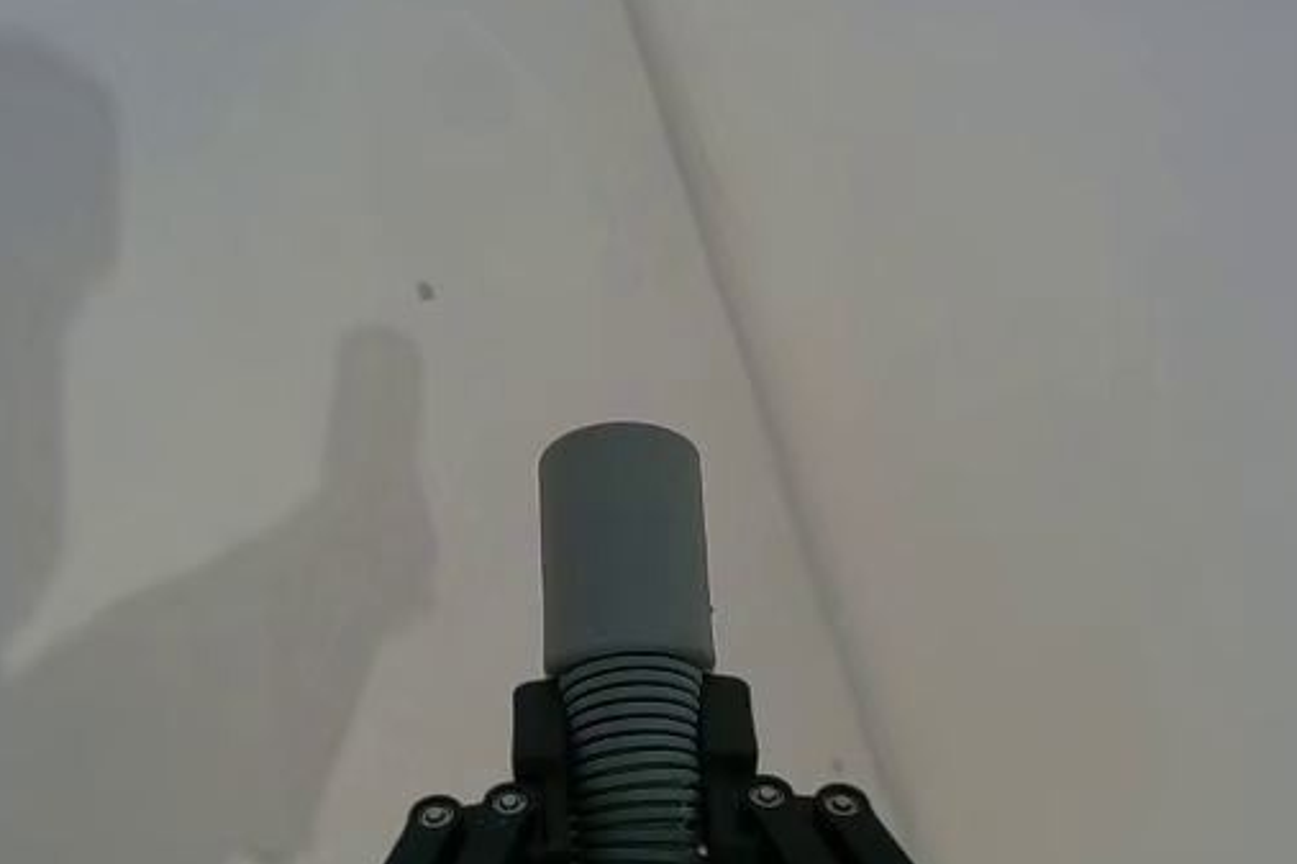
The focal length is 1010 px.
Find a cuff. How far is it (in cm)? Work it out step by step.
Position in the image: (631, 547)
Edge pixels: (621, 423), (629, 651)
Apparent size = sqrt((629 - 621)^2 + (651 - 423)^2) = 228 px
Physical size: about 3.9 cm
Depth = focal length * physical size / apparent size = 1010 * 3.9 / 228 = 17.3 cm
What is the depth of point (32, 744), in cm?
21.0
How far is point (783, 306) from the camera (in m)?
0.417
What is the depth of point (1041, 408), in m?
0.377
